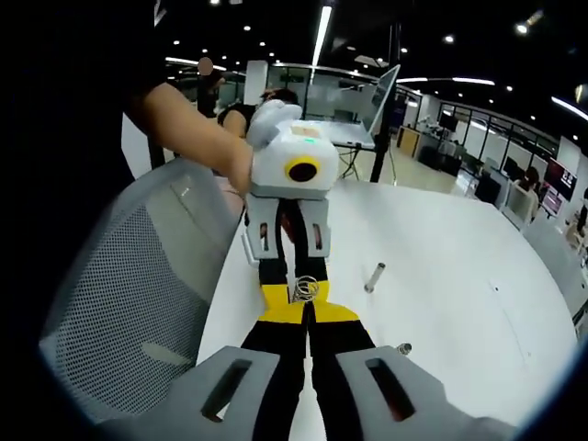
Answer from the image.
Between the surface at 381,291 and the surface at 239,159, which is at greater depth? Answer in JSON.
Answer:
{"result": "surface at 381,291"}
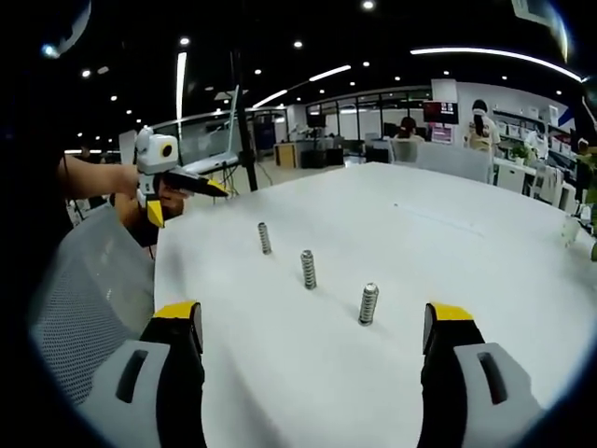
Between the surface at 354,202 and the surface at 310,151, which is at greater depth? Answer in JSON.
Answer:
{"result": "surface at 310,151"}
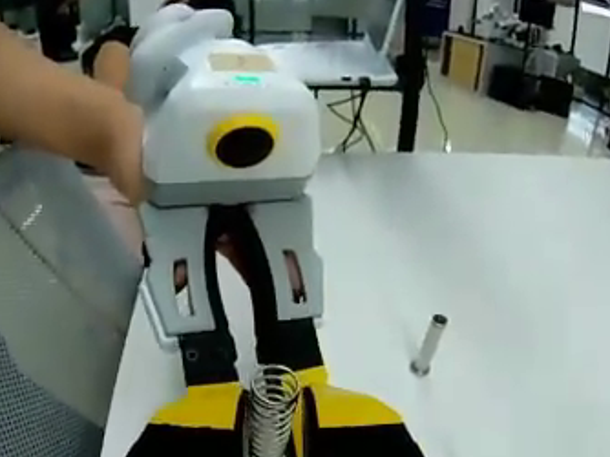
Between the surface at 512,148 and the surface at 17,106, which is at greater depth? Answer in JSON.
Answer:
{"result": "surface at 512,148"}
